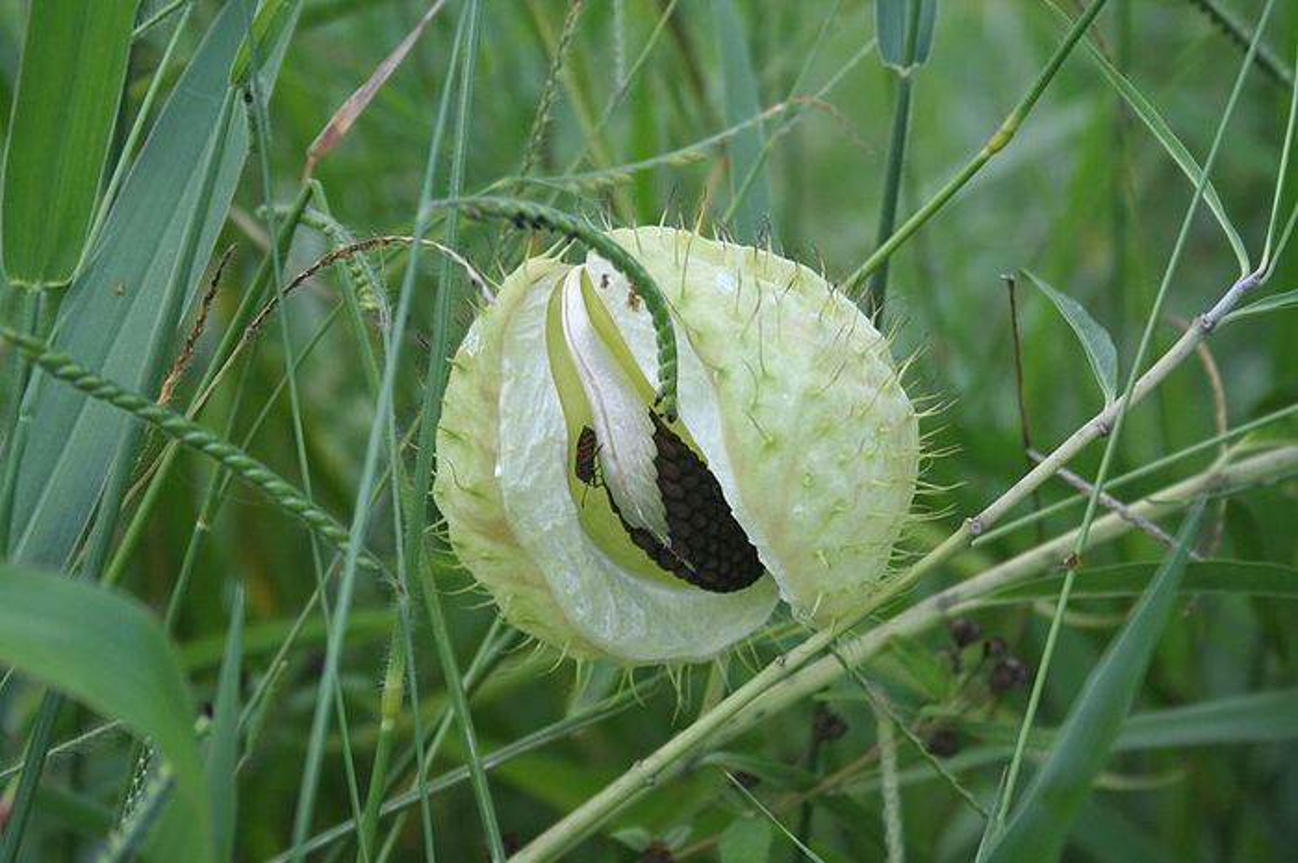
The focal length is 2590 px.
Compute the norm of the vector from the thin twig at column 1113, row 505 to the green leaf at column 1170, row 149.
Options: 5.1 cm | 2.5 cm
=> 5.1 cm
Range to the thin twig at column 1113, row 505?
Options: 23.9 cm | 15.4 cm | 37.0 cm
=> 37.0 cm
Let me check the distance from the balloon plant pod at column 683, row 470 to the curved green stem at column 607, row 253.
Options: 9.1 cm | 21.5 cm | 5.9 cm | 13.9 cm
=> 5.9 cm
Is the balloon plant pod at column 683, row 470 nearer to the camera than the curved green stem at column 607, row 253, or the other way round?
Options: the curved green stem | the balloon plant pod
=> the curved green stem
